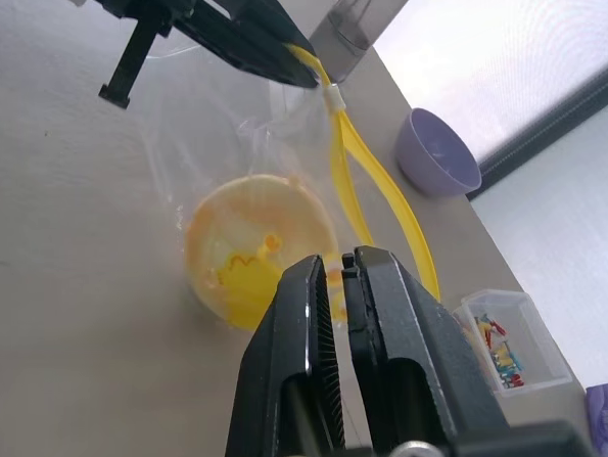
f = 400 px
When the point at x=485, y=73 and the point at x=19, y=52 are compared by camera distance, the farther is the point at x=485, y=73.
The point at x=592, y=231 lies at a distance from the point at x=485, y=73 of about 38 cm.
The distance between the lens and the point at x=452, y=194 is 55 cm.
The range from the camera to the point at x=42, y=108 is 26 cm.
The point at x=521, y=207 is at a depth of 81 cm.
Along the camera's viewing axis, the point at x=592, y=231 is 73 cm out.
